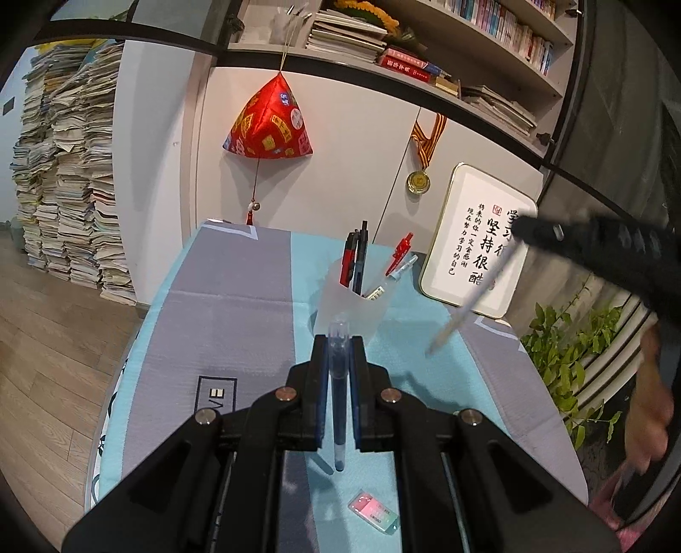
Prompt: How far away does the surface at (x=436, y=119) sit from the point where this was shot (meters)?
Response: 0.545

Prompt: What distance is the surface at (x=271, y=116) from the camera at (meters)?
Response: 0.403

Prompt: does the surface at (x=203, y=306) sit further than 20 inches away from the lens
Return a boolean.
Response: false

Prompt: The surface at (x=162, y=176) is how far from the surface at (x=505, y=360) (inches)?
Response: 32.0

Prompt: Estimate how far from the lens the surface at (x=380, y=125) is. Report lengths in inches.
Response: 21.7

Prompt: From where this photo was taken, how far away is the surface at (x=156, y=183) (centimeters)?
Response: 50.0

